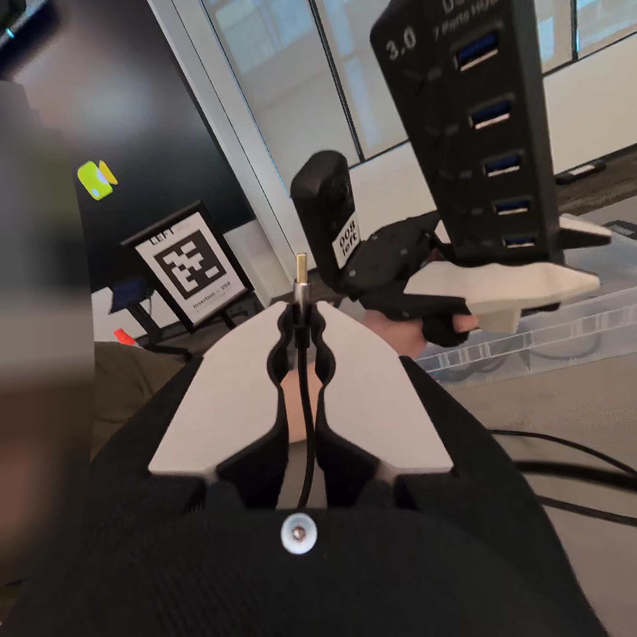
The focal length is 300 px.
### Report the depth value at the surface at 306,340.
139 millimetres

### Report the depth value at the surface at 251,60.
2320 millimetres

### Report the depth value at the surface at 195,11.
2127 millimetres

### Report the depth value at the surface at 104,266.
1574 millimetres

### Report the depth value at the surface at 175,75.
1136 millimetres

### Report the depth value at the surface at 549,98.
2306 millimetres

